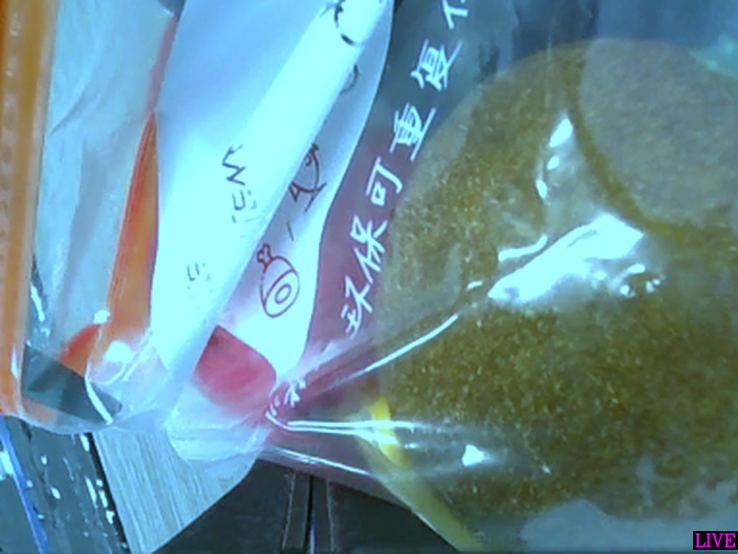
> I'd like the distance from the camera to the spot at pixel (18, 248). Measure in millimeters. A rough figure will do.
108 mm
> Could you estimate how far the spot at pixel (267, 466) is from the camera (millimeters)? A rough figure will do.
112 mm
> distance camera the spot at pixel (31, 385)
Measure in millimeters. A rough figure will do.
121 mm
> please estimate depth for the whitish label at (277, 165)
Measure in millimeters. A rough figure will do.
110 mm
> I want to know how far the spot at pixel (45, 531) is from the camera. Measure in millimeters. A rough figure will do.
345 mm
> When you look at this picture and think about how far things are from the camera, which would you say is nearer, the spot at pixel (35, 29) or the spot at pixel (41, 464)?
the spot at pixel (35, 29)
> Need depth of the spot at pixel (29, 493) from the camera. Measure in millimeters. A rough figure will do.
346 mm
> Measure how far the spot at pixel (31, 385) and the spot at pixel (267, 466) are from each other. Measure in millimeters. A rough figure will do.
43 mm
